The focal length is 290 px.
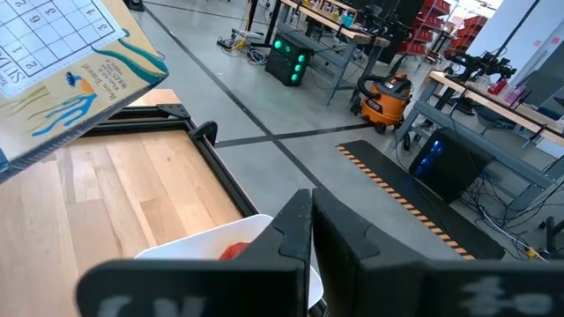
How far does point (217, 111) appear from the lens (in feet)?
8.37

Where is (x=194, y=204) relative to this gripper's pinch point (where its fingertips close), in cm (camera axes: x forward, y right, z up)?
(38.2, -15.9, -6.4)

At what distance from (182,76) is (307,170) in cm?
169.1

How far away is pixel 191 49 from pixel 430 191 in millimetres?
3197

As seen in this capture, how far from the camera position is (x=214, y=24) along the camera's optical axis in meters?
4.95

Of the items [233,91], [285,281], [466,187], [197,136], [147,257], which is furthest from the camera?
[233,91]

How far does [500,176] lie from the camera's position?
2.84 meters

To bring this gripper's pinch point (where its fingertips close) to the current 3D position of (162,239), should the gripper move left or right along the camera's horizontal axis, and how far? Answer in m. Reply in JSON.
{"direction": "left", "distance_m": 0.186}

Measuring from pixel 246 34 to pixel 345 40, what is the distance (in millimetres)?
1796

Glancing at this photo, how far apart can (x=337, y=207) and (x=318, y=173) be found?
2180 mm

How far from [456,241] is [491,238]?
44.5 cm

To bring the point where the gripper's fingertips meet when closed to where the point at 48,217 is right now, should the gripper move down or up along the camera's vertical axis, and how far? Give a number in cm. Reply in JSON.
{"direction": "down", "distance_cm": 6.5}

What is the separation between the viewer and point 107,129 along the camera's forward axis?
56.3 centimetres

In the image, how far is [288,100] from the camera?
3.25 metres

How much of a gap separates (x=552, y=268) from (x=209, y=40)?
454.9 centimetres

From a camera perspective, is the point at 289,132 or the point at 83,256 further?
the point at 289,132

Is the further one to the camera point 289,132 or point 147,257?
point 289,132

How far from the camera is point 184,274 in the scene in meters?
0.03

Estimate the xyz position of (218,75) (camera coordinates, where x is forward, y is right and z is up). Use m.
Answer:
(3.232, -0.698, 0.927)

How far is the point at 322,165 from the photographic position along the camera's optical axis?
2374 mm

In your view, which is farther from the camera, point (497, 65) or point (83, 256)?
point (497, 65)

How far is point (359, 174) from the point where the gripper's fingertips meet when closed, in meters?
2.42

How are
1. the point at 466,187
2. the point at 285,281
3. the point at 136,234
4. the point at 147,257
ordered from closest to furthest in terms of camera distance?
the point at 285,281, the point at 147,257, the point at 136,234, the point at 466,187

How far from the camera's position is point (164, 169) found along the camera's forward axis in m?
0.54

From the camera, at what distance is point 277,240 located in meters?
0.07

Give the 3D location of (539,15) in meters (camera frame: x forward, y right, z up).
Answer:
(4.391, 4.013, 2.192)

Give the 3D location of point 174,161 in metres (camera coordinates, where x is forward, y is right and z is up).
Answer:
(0.564, -0.209, -0.009)
